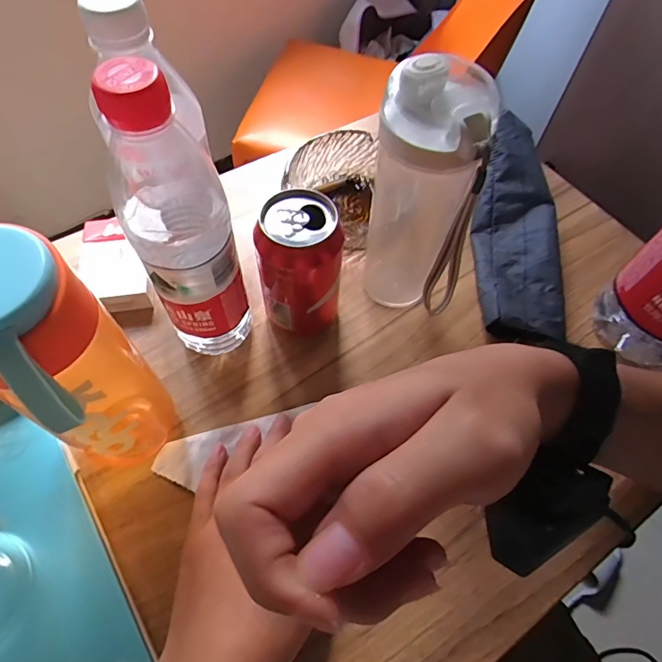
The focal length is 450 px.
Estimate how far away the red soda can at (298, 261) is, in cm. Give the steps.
Opposite edges: (291, 189), (314, 333)
Real size ≈ 11.5 cm
Size in pixels = √((314 - 291)² + (333 - 189)²) = 146 px
Depth = focal length × real size / size in pixels = 450 × 11.5 / 146 = 35.4 cm
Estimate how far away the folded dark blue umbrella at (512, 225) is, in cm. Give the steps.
Opposite edges: (503, 110), (523, 340)
Real size ≈ 22.8 cm
Size in pixels = √((523 - 503)² + (340 - 110)²) = 231 px
Depth = focal length × real size / size in pixels = 450 × 22.8 / 231 = 44.4 cm
